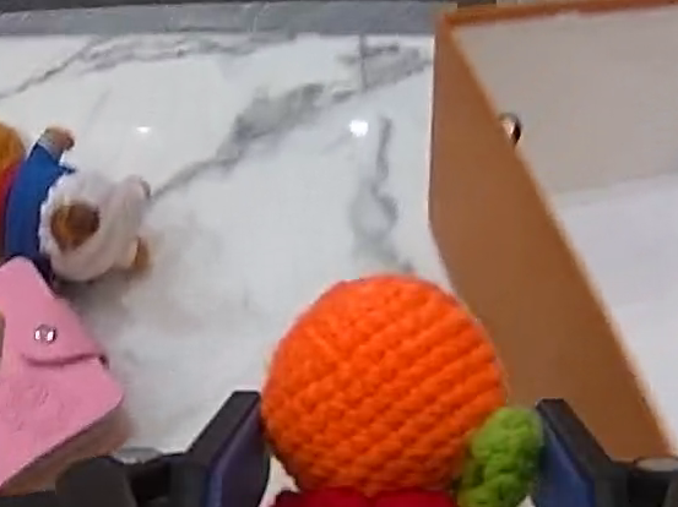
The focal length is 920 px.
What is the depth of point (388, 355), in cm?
13.1
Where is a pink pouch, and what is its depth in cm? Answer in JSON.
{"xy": [20, 425], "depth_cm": 33.6}
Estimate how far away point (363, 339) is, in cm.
13.3
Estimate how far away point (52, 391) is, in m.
0.35
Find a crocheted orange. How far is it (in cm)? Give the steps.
Position in the image: (380, 386)
Endpoints: (263, 396), (500, 374)
Size in pixels = √((500 − 263)² + (396 − 374)²) = 238 px
True size ≈ 3.6 cm
Distance from the camera = focal length × true size ÷ size in pixels = 920 × 3.6 ÷ 238 = 13.9 cm
